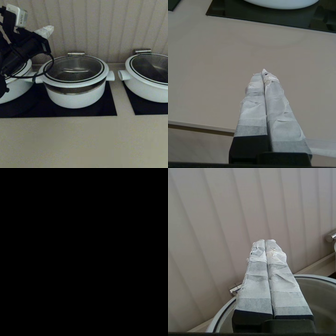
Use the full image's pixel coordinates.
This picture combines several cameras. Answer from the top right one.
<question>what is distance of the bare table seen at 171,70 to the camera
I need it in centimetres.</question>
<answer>about 26.9 cm</answer>
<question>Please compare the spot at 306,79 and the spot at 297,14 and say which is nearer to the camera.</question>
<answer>the spot at 306,79</answer>
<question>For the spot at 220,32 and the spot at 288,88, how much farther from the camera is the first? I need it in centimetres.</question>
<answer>about 6.7 cm</answer>
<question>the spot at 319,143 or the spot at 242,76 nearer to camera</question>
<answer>the spot at 319,143</answer>
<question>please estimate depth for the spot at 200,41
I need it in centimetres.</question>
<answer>about 31.4 cm</answer>
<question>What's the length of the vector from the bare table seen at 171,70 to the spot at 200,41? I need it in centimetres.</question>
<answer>about 8.8 cm</answer>
